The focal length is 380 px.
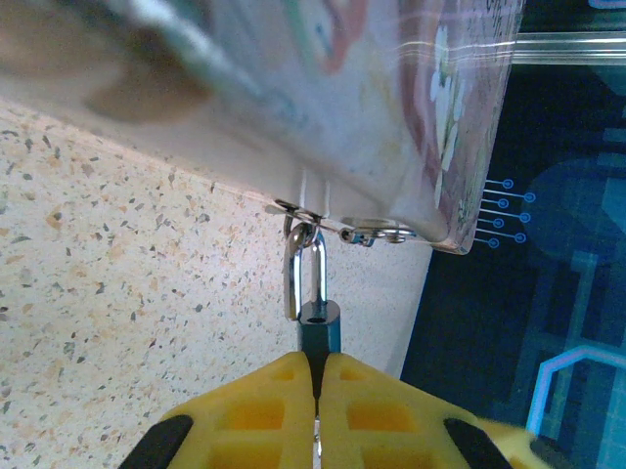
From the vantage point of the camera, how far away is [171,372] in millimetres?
145

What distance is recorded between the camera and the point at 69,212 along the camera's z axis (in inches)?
3.86

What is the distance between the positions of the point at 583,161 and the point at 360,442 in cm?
75.1

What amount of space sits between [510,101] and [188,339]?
75.3cm

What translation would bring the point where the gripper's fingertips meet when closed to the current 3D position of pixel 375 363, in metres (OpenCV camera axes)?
(0.072, 0.119, 0.355)

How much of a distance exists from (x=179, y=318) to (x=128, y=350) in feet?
0.07

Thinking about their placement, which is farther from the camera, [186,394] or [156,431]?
[186,394]

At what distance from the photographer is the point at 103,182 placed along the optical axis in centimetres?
10.4

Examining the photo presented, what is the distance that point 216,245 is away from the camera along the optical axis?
15.2 cm

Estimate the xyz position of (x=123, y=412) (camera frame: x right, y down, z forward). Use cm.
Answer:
(-6.4, 6.1, 12.8)

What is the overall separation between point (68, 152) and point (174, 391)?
0.10m

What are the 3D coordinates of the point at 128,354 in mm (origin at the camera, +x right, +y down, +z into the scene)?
(-61, 40, 125)

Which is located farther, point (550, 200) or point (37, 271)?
point (550, 200)

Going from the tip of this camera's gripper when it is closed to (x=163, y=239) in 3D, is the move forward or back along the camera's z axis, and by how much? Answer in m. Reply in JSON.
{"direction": "forward", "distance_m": 0.035}

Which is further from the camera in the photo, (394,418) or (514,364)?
(514,364)

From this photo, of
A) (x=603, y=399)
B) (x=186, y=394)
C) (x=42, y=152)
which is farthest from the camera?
(x=603, y=399)

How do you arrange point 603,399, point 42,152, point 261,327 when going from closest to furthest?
point 42,152
point 261,327
point 603,399

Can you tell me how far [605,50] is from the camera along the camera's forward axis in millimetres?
630

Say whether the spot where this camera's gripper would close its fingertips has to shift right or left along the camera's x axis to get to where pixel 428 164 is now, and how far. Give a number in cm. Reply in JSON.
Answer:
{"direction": "right", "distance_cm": 2.3}

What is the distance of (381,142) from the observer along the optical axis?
6.2 centimetres

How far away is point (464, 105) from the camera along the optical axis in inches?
3.73

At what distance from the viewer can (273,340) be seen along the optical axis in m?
0.21

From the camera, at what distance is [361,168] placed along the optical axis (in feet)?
0.20

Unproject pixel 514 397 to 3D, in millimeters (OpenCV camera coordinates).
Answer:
(328, 265, 611)

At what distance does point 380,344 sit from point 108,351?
37.1 centimetres

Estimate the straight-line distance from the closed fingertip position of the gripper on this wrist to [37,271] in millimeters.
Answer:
74

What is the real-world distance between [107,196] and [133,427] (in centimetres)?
8.4
